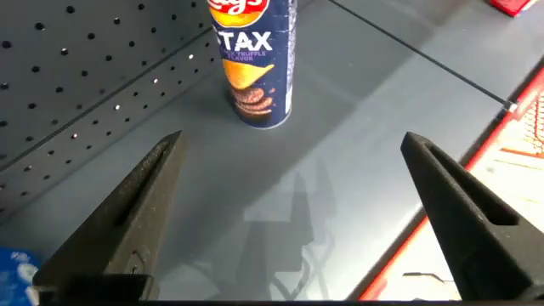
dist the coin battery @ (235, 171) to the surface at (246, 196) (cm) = not in frame
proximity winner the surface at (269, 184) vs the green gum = no green gum in view
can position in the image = (255, 59)
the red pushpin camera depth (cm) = can't see any red pushpin
